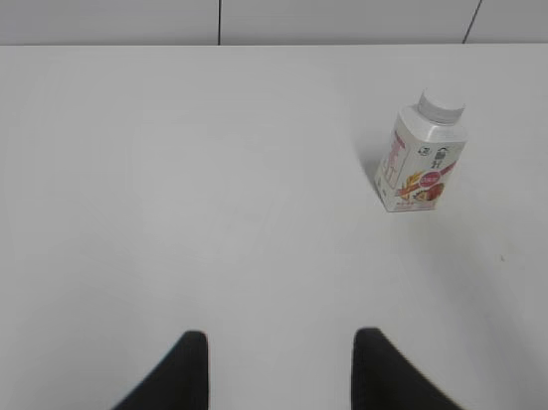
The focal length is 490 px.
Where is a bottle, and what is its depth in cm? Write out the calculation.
Position in the image: (428, 134)
Edges: (400, 211), (446, 90)
Span in pixels = √((446 - 400)² + (211 - 90)²) = 129 px
Real span ≈ 12.4 cm
Distance = focal length · real span / span in pixels = 490 · 12.4 / 129 = 47.1 cm
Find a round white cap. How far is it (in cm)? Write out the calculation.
Position in the image: (442, 104)
Edges: (421, 97), (462, 113)
Span in pixels = √((462 - 421)² + (113 - 97)²) = 44 px
Real span ≈ 3.8 cm
Distance = focal length · real span / span in pixels = 490 · 3.8 / 44 = 42.3 cm
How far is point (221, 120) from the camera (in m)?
0.58
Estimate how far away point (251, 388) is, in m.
0.36
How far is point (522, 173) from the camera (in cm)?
56.6
